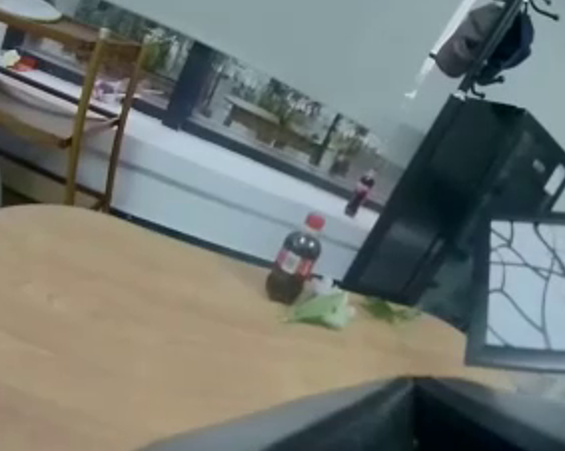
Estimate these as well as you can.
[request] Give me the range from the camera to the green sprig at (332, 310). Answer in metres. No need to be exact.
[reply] 0.49 m
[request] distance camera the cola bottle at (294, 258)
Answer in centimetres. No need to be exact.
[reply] 47 cm
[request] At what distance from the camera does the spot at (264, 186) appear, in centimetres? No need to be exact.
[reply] 115 cm
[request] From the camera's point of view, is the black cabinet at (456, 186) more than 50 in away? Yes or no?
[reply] no
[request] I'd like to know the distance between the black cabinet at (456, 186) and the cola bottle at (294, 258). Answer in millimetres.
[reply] 632 mm
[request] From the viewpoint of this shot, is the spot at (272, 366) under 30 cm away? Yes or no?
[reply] no
